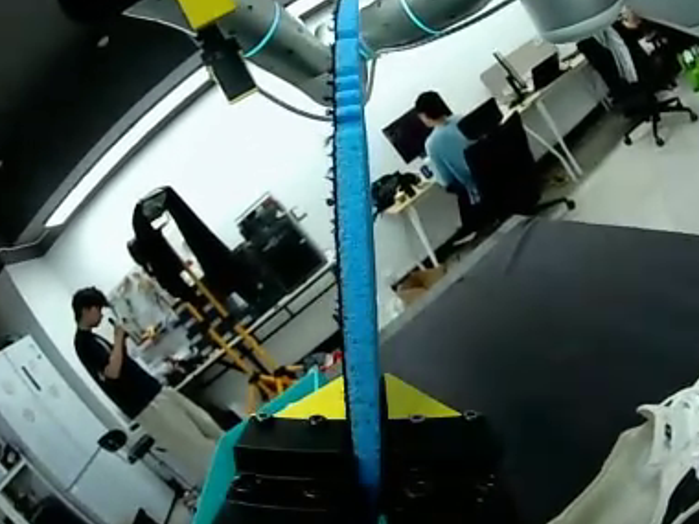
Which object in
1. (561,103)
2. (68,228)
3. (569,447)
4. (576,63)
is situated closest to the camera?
(569,447)

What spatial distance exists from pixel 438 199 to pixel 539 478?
10.009 ft

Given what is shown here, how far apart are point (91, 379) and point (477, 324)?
3.343 metres

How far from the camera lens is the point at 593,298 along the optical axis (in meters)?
0.563

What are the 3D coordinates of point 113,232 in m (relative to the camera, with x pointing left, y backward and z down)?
(2.172, -3.090, -0.224)

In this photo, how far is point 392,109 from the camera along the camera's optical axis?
3.119 meters

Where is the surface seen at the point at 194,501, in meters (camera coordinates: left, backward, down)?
(1.185, -2.369, 1.826)

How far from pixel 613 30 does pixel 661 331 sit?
8.109 ft

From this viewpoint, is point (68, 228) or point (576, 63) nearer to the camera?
point (576, 63)

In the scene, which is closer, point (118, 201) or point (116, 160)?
point (116, 160)

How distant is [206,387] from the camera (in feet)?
10.815

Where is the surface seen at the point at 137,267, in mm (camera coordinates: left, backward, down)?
(1934, -3169, 85)

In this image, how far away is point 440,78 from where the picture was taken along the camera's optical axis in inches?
122.67

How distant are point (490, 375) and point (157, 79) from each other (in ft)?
10.209

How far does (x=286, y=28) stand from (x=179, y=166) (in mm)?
2969

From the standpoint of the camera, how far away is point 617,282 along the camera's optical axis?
1.775 feet

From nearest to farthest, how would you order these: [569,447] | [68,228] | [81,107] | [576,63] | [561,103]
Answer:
[569,447], [81,107], [576,63], [68,228], [561,103]

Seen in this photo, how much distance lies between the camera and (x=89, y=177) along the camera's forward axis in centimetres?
255.6

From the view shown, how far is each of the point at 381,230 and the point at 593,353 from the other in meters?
2.810

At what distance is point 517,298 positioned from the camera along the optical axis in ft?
2.436

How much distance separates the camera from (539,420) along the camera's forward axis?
1.489 ft

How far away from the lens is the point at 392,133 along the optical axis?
3.071 meters
